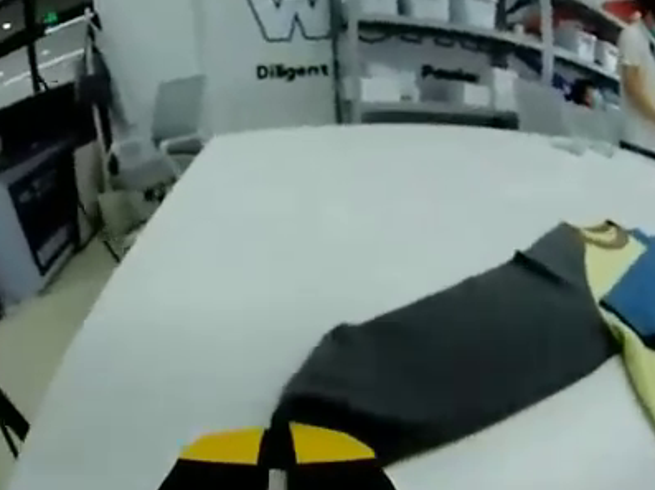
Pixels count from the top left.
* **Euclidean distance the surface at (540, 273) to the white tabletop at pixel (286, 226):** 0.27 meters
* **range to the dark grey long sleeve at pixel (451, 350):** 0.21 meters
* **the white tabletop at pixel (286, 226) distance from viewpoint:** 0.39 meters
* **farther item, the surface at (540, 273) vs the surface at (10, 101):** the surface at (10, 101)
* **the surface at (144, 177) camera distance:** 1.80 meters
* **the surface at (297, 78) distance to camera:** 2.38 meters
